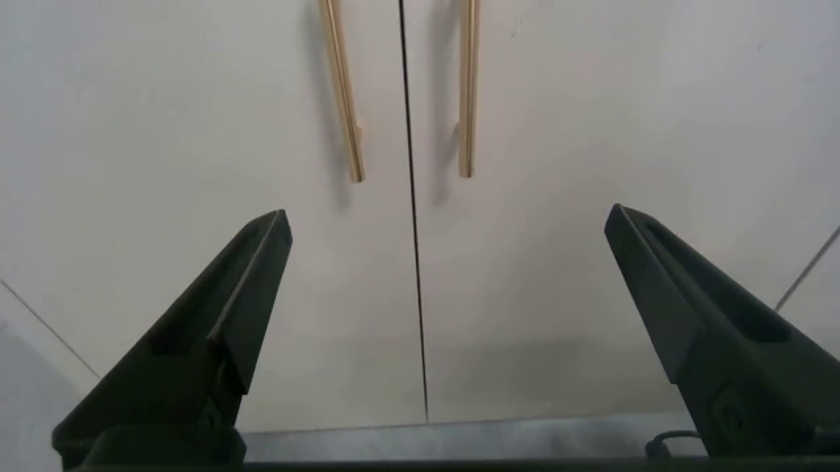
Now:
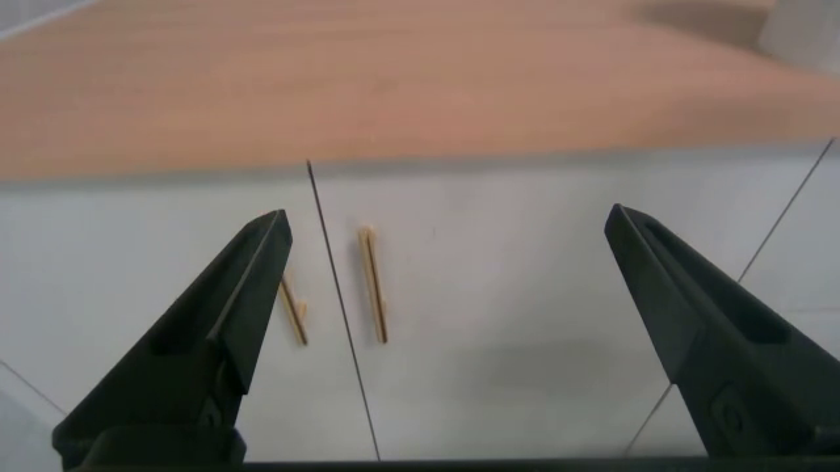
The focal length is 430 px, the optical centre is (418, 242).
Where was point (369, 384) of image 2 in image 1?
[431, 266]
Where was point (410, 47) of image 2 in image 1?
out of view
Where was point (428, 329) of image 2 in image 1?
[529, 157]
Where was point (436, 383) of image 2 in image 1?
[519, 265]
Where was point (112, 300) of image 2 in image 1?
[76, 82]
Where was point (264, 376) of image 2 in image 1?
[292, 248]
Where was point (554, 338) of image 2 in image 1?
[692, 182]
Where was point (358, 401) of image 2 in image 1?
[412, 297]
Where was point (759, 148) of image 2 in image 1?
out of view
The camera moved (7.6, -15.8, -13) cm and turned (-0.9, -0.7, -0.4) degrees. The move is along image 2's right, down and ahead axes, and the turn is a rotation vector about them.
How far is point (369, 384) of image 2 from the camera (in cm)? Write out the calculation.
Same point in image 1: (431, 266)
Lens distortion: small
With the camera's turn undone = (431, 266) rotated by (0.9, 0.7, 0.4) degrees = (436, 259)
Disparity in y = 259 - 384 = -125 px
Pixels from centre = 259 - 242 = 17 px
Depth = (focal length * move down - pixels from centre * move ahead) / disparity = (430 * (-15.8) - 17 * (-13)) / (-125) = (-6794 - (-221)) / (-125) = -6573 / (-125) = 52.6 cm
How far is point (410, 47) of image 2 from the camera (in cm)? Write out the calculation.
Same point in image 1: out of view, so can't triangulate
Depth by eye: about 44.6 cm
